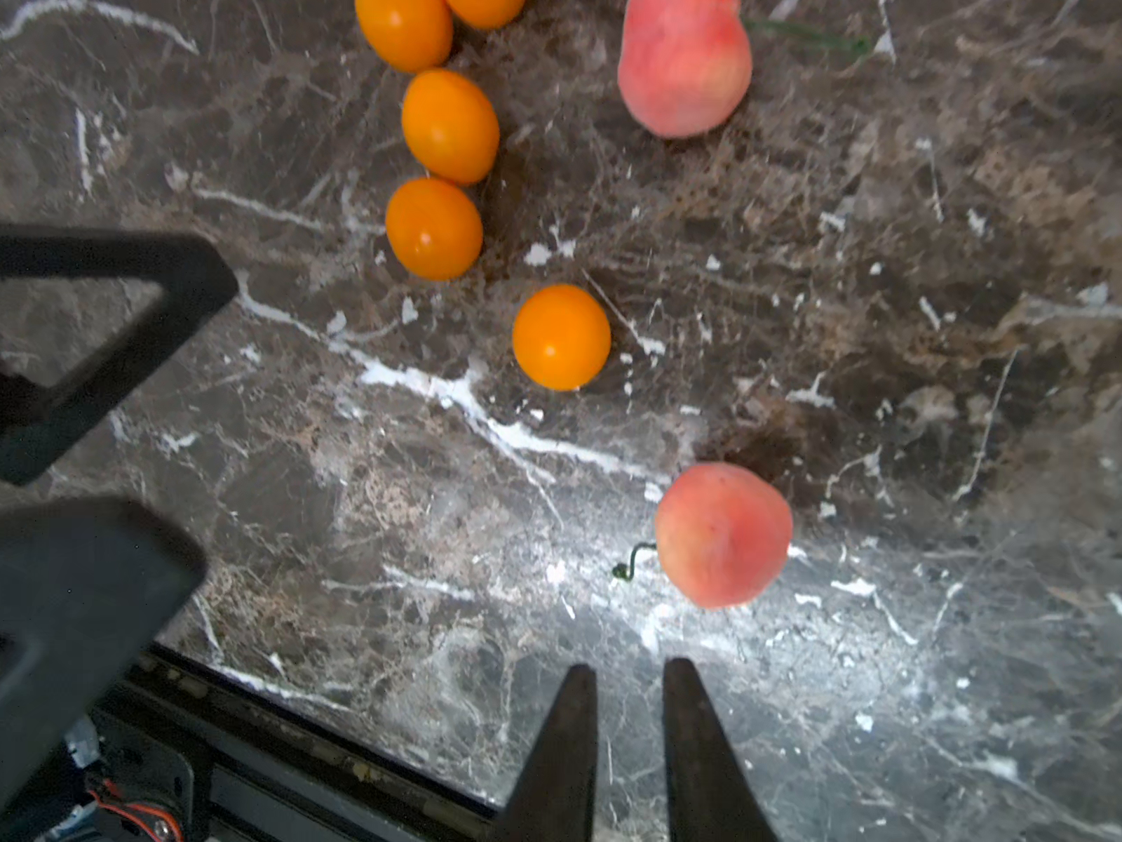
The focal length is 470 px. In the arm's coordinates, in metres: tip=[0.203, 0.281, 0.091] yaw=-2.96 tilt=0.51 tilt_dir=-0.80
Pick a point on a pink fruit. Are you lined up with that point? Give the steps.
Pink fruit: pixel (686, 65)
Going straight down, the gripper lands at: (677, 599)
Offset right in the image ≈ 0.000 m
Offset up in the image ≈ 0.139 m
Image right, in the arm's axes = (cos(yaw), sin(yaw)) = (cos(-2.96), sin(-2.96)) = (-0.984, -0.181)
Image up, in the arm's axes = (-sin(yaw), cos(yaw)) = (0.181, -0.984)
Move = offset right · image right + offset up · image up = 0.000 · (-0.984, -0.181) + 0.139 · (0.181, -0.984) = (0.025, -0.137) m
Goal = tip + move = (0.203, 0.281) + (0.025, -0.137) = (0.228, 0.144) m
Distance to move = √(0.025² + (-0.137)²) = 0.139 m
Lined up (within 0.02 m)? 0.139 ≥ 0.02, so no
